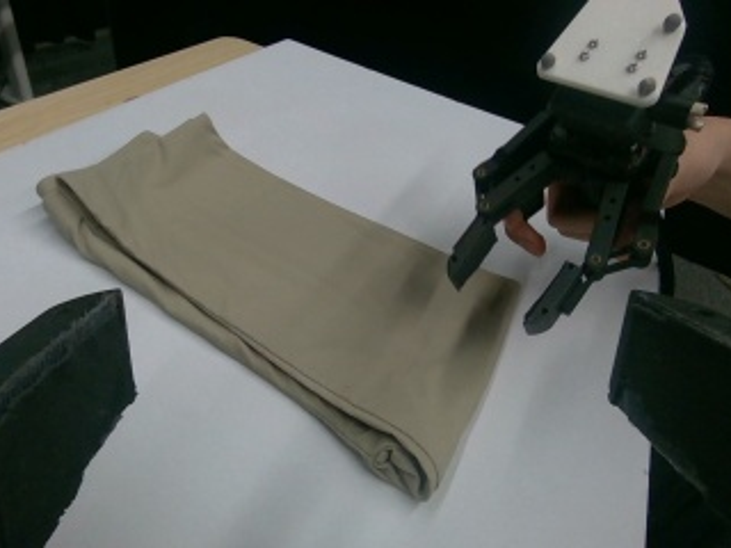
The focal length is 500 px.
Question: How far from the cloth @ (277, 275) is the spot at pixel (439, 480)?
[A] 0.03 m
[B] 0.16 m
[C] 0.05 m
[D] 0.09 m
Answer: [B]

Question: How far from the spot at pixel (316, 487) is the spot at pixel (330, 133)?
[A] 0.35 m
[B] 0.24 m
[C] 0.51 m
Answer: [A]

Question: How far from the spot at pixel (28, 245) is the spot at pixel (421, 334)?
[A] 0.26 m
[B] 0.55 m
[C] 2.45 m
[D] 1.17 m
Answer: [A]

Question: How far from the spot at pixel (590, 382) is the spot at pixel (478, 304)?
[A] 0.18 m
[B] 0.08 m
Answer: [B]

